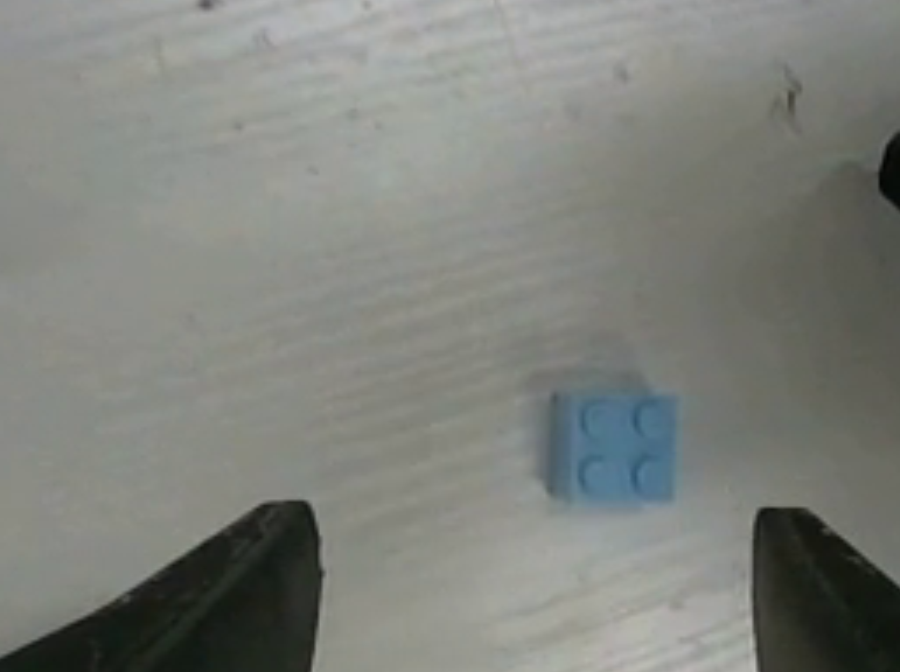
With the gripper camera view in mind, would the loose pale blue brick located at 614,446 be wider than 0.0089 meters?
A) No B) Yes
B)
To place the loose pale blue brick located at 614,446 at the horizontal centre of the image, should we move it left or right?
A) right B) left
B)
